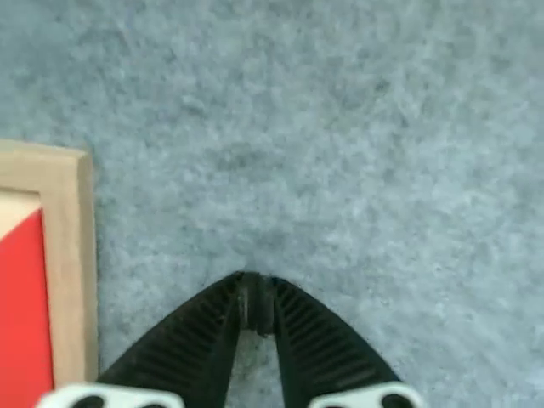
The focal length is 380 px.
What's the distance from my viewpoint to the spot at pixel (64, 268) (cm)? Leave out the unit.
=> 10.4
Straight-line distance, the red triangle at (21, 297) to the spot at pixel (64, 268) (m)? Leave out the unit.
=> 0.016
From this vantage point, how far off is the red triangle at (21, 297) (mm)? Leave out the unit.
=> 107
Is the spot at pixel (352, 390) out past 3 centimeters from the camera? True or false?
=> True.
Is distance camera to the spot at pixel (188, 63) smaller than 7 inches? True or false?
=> True.
